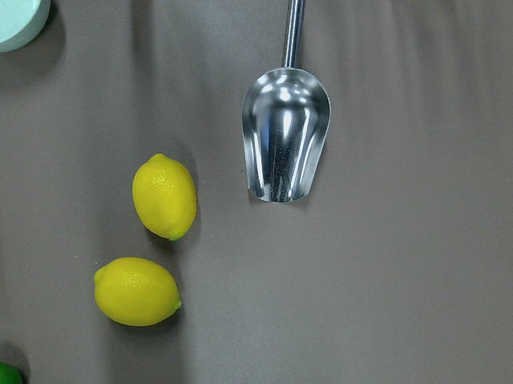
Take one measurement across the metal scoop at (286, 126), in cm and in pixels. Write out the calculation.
True span ~ 18.4 cm
Opposite edges: (286, 34), (286, 202)
Apparent span = 202 - 34 = 168 px
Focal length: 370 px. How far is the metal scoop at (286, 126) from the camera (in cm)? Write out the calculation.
Depth = focal length * true span / apparent span = 370 * 18.4 / 168 = 40.5 cm
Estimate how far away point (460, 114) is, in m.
0.45
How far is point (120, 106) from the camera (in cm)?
43.2
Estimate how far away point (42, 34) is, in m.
0.43
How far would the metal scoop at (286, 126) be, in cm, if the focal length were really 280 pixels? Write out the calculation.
Depth = focal length * true span / apparent span = 280 * 18.4 / 168 = 30.7 cm
